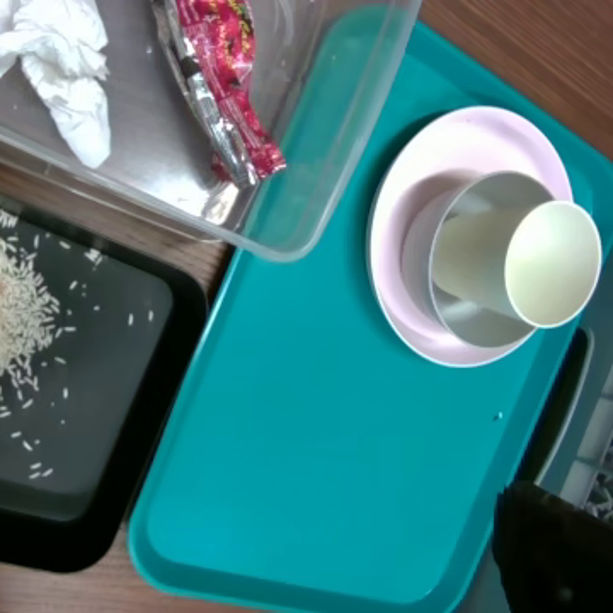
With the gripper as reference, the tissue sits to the left.
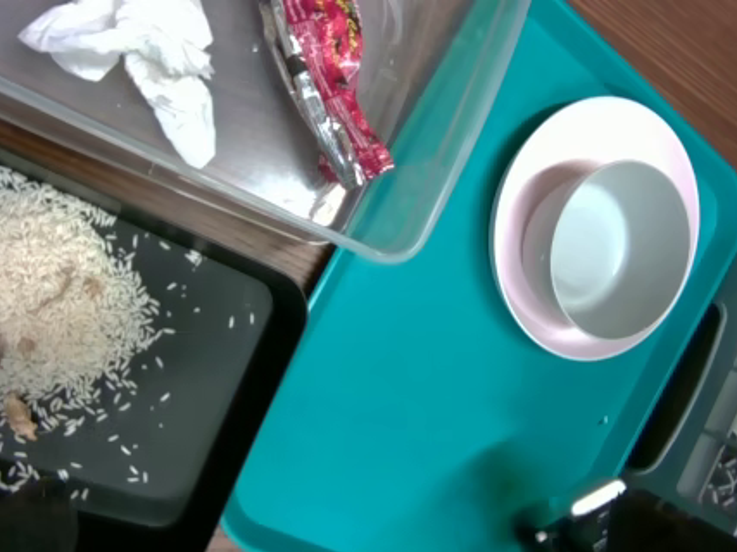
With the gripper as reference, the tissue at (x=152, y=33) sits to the left.
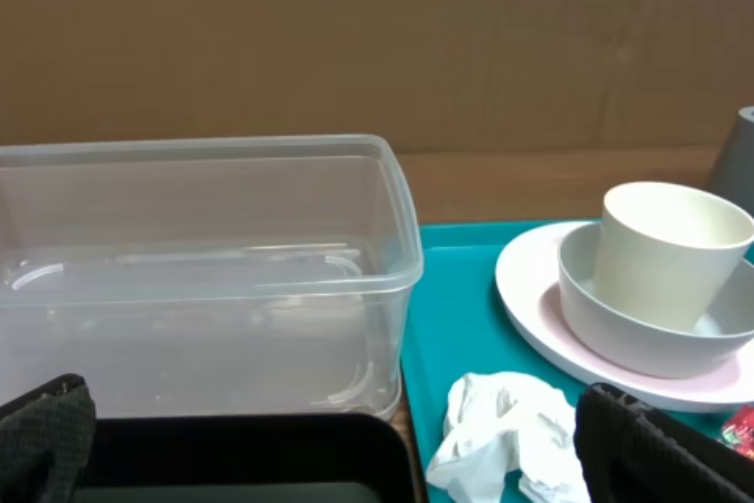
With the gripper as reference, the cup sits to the right.
